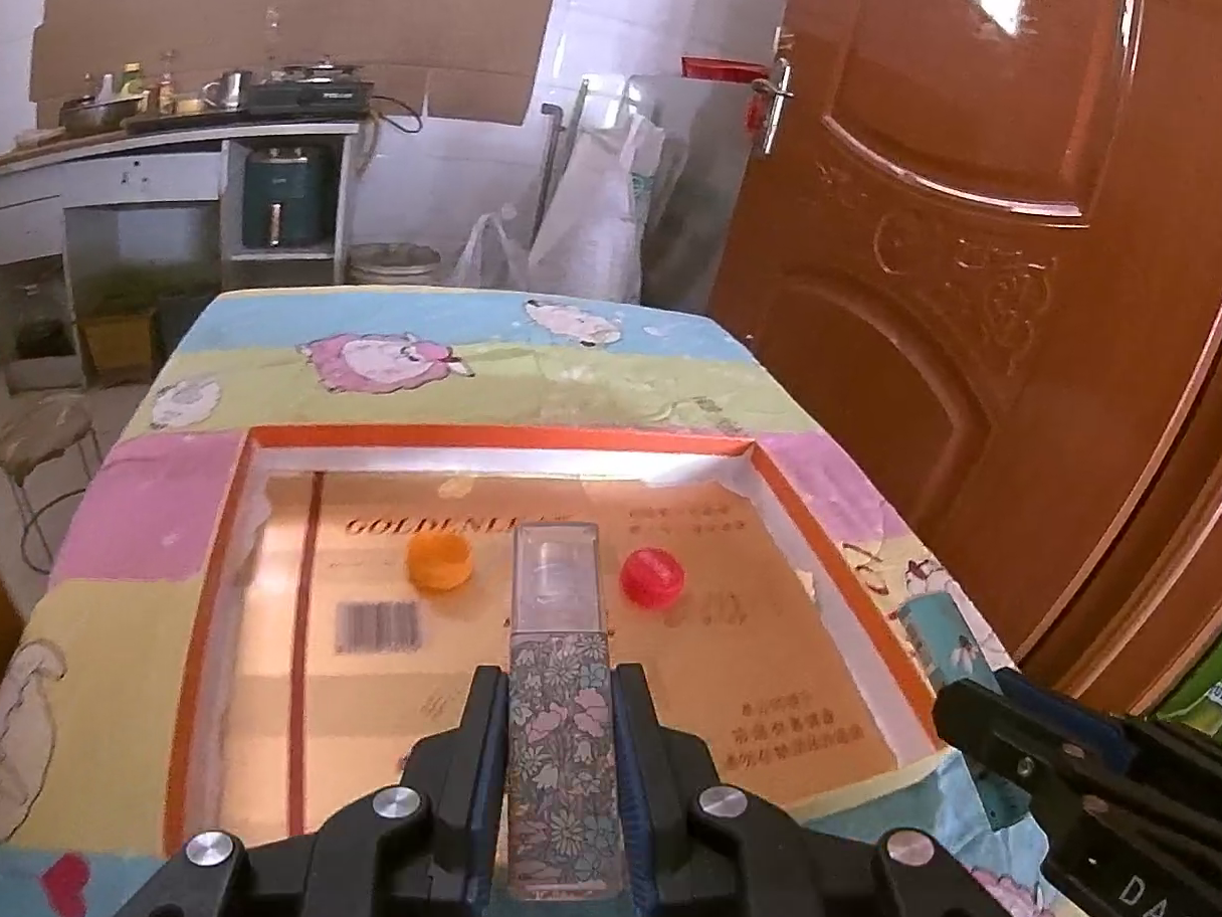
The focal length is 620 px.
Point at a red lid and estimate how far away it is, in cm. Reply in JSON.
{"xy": [648, 576], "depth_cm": 28.3}
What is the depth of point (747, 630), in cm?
28.6
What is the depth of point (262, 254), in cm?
140.4
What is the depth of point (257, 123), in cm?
111.8
